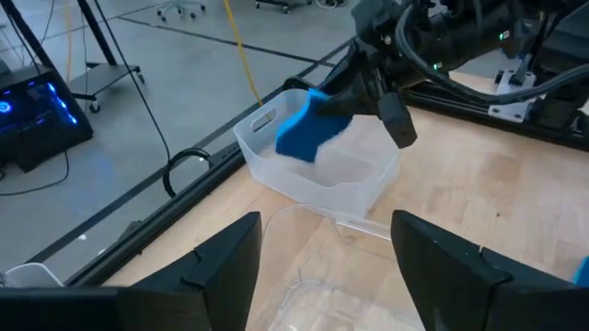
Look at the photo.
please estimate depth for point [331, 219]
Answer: around 0.37 metres
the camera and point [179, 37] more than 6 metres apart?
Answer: no
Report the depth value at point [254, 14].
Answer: around 3.87 metres
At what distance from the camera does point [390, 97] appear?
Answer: around 0.27 metres
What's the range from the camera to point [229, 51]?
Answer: around 3.05 metres
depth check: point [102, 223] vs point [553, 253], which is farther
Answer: point [102, 223]
